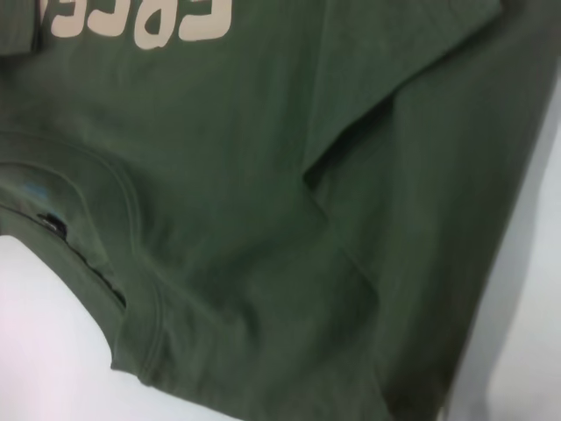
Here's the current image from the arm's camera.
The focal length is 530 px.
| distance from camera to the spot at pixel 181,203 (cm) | 27.6 |
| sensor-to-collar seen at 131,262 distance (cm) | 29.6 |
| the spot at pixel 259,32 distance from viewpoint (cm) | 25.2 |
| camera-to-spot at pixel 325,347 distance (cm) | 22.7 |
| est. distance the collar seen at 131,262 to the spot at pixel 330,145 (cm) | 13.9 |
